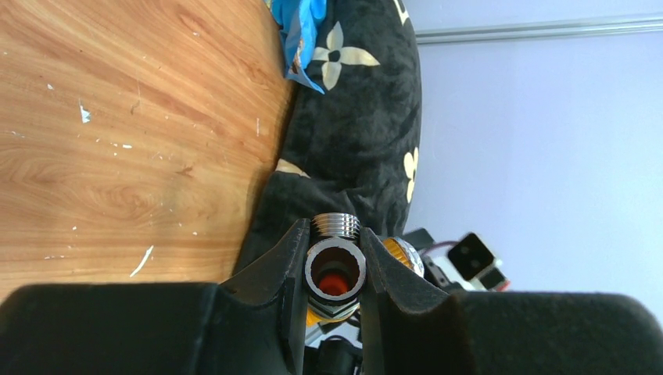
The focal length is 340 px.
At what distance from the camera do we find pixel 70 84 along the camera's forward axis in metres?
0.244

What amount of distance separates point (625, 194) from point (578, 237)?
0.440 feet

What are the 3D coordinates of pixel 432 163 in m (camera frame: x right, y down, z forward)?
(0.241, -0.069, 0.852)

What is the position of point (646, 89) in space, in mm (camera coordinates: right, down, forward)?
(690, -226, 744)

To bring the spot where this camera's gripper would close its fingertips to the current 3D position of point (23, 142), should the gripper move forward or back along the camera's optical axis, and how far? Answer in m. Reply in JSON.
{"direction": "forward", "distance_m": 0.069}

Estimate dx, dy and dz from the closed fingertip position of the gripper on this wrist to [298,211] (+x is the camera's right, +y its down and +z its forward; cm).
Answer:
(-5.5, 1.0, 32.8)

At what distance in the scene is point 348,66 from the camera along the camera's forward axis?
0.584 meters

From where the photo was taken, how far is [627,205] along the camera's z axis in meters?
0.722

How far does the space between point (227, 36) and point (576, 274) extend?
2.696ft

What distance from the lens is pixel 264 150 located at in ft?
1.692

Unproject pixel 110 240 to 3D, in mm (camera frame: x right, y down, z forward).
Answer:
(-190, 41, 281)

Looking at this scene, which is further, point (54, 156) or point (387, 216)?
point (387, 216)

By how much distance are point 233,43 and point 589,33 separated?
84.0 centimetres

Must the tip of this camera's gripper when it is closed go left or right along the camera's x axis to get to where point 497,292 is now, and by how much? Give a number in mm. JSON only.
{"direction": "right", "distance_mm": 18}

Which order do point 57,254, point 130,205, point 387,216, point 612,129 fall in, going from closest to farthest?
point 57,254 < point 130,205 < point 387,216 < point 612,129

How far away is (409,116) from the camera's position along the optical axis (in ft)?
1.999

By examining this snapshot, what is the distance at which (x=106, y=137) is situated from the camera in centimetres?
27.2

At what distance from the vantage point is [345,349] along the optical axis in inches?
21.37

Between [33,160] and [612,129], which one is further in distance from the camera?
[612,129]

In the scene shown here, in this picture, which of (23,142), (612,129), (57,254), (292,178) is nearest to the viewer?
(23,142)

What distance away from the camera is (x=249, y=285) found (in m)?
0.080

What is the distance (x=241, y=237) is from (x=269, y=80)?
0.786ft

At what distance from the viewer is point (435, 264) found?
0.356 m

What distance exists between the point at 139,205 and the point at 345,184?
0.291 m

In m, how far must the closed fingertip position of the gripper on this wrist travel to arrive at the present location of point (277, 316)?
0.083

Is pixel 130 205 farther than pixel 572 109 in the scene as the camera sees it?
No

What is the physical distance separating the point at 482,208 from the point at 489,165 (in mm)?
106
